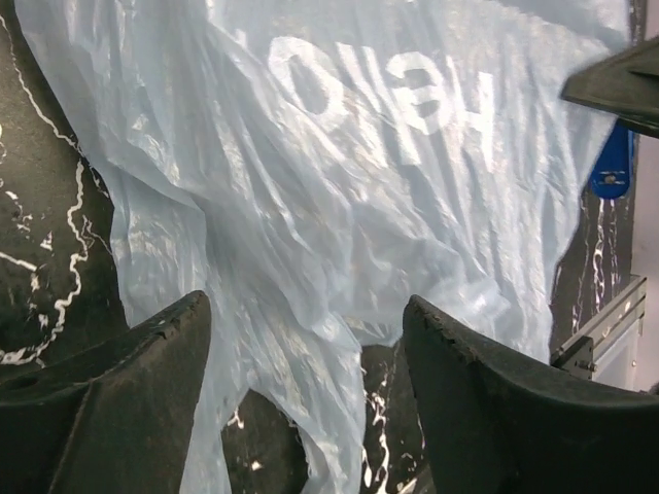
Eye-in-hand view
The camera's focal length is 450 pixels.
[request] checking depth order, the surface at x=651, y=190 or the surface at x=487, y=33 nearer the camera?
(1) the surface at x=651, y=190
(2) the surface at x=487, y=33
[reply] 2
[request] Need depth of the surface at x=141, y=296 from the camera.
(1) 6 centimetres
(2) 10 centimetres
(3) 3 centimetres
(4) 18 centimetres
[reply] 4
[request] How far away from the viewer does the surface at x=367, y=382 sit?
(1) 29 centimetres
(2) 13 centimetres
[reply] 1
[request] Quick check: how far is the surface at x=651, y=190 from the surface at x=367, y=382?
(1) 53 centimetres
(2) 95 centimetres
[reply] 1
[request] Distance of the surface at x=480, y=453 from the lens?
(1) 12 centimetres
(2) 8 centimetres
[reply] 2
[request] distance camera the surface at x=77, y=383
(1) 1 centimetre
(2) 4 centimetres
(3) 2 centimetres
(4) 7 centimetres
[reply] 4
